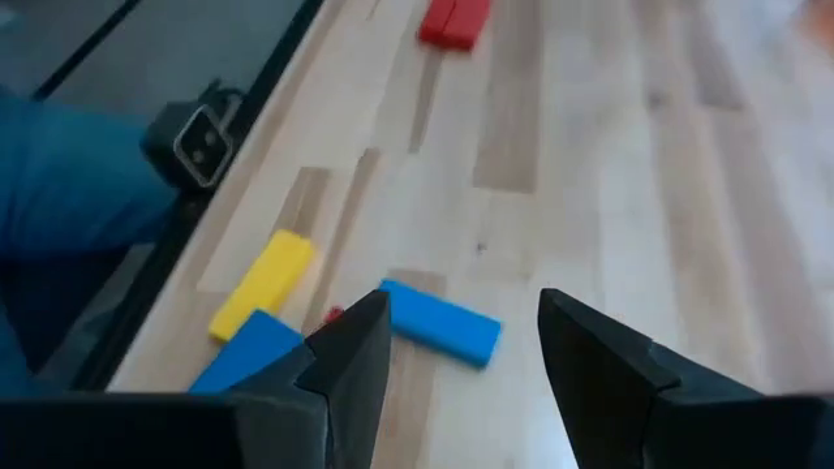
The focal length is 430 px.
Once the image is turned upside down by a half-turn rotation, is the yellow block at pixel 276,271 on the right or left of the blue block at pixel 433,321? right
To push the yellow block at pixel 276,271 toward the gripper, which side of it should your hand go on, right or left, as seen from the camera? left
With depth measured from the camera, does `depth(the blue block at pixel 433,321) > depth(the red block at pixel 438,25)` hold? no
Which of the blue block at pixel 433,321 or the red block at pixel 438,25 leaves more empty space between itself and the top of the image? the blue block
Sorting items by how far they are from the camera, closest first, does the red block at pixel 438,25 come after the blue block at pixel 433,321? yes
